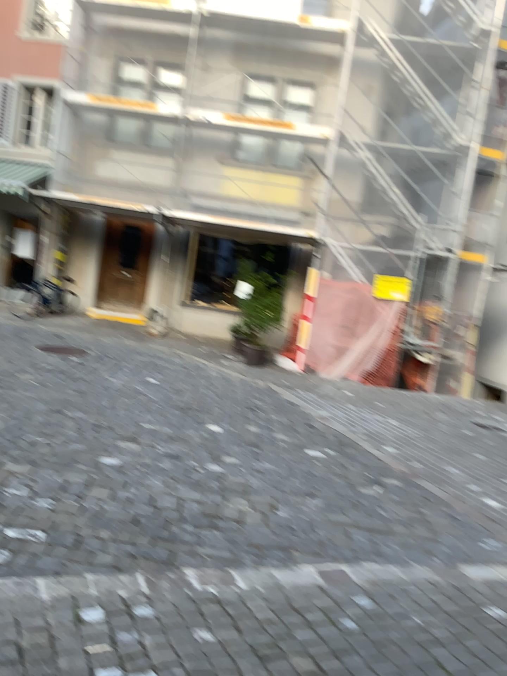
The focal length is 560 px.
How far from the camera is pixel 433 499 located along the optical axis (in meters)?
4.55

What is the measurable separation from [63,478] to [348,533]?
1888mm

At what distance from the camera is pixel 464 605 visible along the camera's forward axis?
2914mm

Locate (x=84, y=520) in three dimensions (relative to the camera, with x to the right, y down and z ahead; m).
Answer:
(-0.94, 1.06, 3.13)

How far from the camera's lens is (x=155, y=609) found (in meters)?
2.41

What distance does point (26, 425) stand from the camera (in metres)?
4.56

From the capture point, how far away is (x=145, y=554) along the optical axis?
2.88 metres

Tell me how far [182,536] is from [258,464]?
5.16ft

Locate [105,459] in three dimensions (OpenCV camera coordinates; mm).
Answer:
(-1080, 947, 4117)

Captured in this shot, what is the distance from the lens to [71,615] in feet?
7.47

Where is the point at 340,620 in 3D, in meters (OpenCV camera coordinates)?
(0.41, 1.34, 2.59)

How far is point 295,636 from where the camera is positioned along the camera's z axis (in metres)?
2.41

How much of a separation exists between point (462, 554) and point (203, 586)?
1815 millimetres

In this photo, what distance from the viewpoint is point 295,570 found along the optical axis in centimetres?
299

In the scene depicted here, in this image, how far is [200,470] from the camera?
429 centimetres
